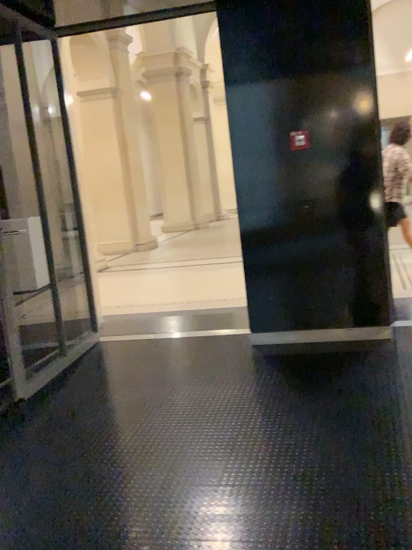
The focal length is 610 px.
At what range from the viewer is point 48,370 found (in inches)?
167

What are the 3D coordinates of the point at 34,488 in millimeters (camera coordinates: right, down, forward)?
(-818, 1016, 2994)

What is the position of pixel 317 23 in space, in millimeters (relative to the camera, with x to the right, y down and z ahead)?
(758, -1702, 4043)

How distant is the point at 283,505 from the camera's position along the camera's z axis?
2538 mm

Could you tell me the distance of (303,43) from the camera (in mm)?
4099

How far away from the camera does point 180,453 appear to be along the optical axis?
10.1 feet

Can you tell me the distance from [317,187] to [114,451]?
223 centimetres

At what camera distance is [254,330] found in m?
4.57

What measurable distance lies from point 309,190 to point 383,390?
1525mm

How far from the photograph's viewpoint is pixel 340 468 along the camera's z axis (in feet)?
9.00

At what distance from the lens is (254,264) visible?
4.42 meters

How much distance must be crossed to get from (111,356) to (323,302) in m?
1.61

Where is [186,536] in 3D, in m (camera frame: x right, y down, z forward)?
(-0.08, 1.02, 2.44)

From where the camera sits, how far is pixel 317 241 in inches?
170

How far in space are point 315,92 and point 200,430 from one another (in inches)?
93.9

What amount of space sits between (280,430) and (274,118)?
2173 millimetres

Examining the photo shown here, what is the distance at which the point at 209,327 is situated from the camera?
16.4 feet
